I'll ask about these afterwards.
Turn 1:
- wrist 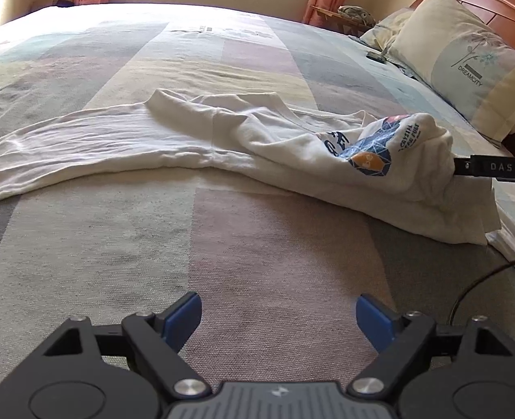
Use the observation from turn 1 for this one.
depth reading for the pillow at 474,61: 68cm.
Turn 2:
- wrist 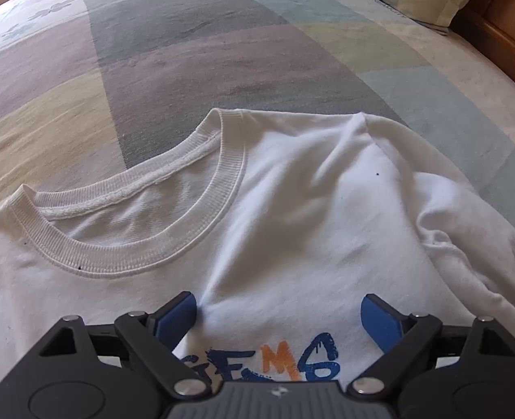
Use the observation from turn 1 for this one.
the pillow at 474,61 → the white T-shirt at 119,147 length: 98cm.
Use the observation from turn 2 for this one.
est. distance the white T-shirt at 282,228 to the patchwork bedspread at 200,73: 17cm.
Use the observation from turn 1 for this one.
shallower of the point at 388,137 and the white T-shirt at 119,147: The point at 388,137.
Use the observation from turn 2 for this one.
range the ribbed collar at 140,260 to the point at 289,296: 8cm.
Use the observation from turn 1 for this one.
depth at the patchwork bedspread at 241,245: 25cm.
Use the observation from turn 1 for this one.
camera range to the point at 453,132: 62cm.
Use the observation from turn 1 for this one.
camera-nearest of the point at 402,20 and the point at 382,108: The point at 382,108.
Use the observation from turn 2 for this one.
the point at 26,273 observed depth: 15cm.
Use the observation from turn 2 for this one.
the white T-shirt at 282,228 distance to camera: 17cm.
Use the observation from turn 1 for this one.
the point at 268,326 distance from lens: 20cm.
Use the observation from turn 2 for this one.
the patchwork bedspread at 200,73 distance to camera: 26cm.
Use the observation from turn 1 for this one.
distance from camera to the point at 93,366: 6cm.
